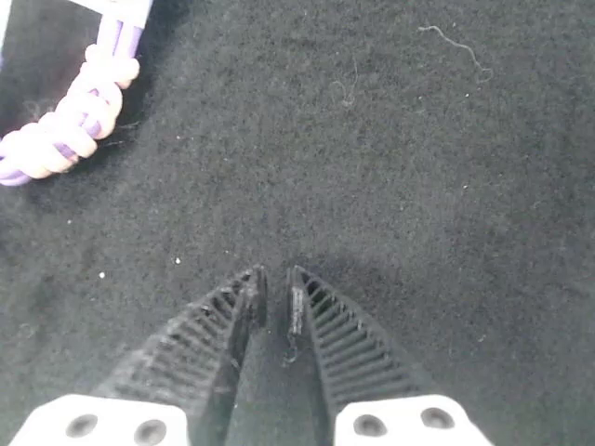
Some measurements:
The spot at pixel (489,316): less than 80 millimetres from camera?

No.

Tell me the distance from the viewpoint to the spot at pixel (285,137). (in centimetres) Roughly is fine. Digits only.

16

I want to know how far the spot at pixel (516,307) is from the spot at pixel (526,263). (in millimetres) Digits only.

16

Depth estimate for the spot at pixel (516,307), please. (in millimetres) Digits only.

148

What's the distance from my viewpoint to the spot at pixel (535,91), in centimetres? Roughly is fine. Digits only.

15

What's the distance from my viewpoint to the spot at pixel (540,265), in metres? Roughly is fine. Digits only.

0.15

